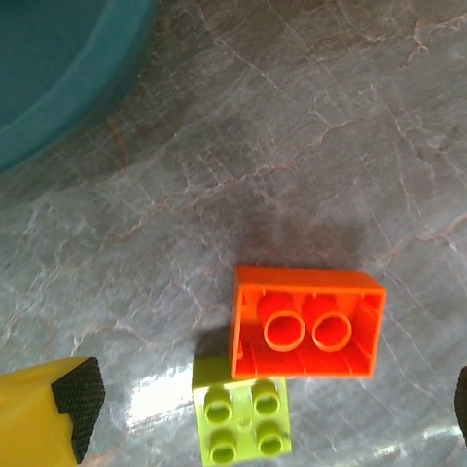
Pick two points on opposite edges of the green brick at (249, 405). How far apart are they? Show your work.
Real span: about 3.1 cm
Edge pixels: (195, 412), (287, 401)
Apparent span = sqrt((287 - 195)^2 + (412 - 401)^2) = 93 px
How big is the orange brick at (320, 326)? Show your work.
Real span: about 4.8 cm
Edge pixels: (233, 322), (379, 329)
Apparent span = sqrt((379 - 233)^2 + (329 - 322)^2) = 146 px
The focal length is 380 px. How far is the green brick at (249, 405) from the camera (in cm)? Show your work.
Depth = focal length * real span / apparent span = 380 * 3.1 / 93 = 12.7 cm
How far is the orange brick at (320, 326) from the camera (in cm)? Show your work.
Depth = focal length * real span / apparent span = 380 * 4.8 / 146 = 12.5 cm
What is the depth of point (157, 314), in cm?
13.6
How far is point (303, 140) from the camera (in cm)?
13.2
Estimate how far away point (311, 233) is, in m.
0.140
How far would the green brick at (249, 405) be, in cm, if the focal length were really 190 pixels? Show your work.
Depth = focal length * real span / apparent span = 190 * 3.1 / 93 = 6.3 cm
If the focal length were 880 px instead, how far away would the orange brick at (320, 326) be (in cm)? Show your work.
Depth = focal length * real span / apparent span = 880 * 4.8 / 146 = 28.9 cm
